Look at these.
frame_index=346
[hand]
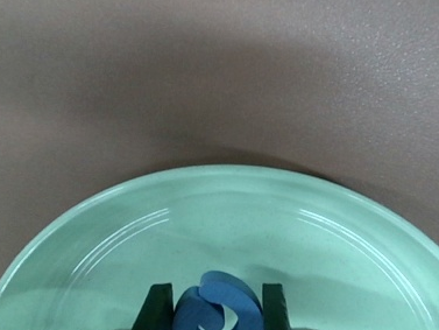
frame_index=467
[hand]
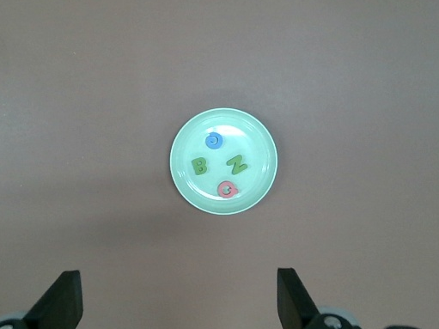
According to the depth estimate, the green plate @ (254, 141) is sixty-three centimetres from the camera.
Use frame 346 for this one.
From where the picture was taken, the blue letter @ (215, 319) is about fifteen centimetres away.
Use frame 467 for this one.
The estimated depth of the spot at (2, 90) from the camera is sixty-two centimetres.
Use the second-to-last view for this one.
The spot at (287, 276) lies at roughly seventeen centimetres from the camera.
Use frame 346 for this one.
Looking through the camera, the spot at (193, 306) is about fifteen centimetres away.
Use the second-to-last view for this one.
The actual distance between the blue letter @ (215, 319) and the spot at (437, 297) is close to eight centimetres.
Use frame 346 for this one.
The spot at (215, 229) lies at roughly seventeen centimetres from the camera.
